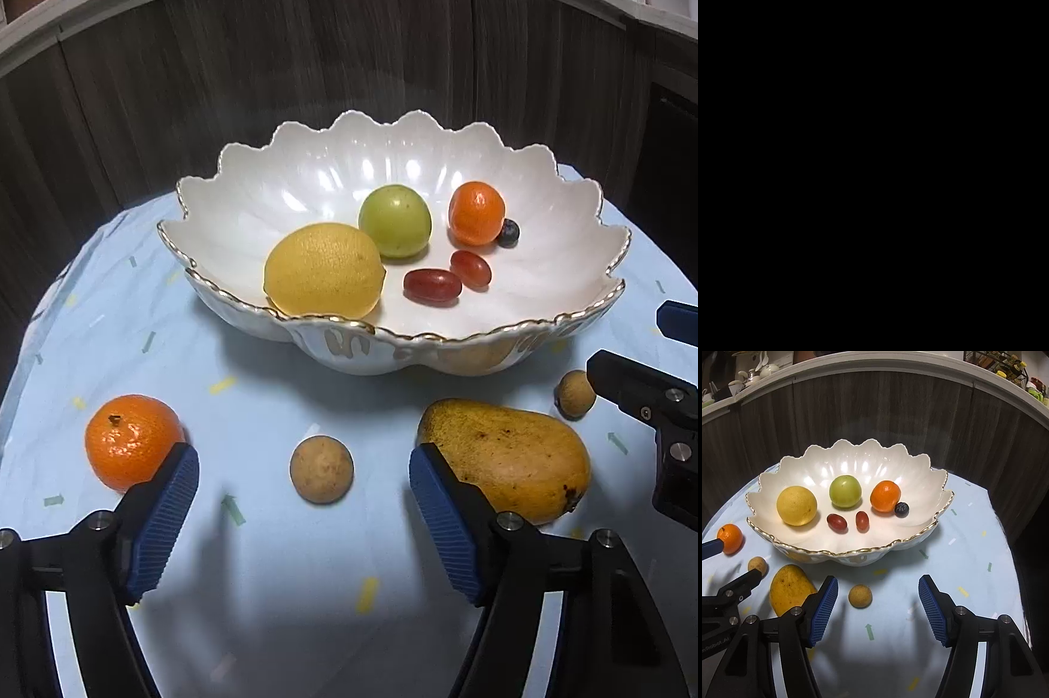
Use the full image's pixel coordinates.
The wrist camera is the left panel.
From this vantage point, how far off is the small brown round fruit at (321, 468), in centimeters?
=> about 13.5 cm
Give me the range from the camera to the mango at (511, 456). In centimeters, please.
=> about 12.0 cm
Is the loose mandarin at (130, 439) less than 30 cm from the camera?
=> yep
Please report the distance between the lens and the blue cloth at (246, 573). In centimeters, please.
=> about 12.1 cm
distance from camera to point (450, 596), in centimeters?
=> about 11.4 cm
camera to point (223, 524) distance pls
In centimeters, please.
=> about 13.5 cm
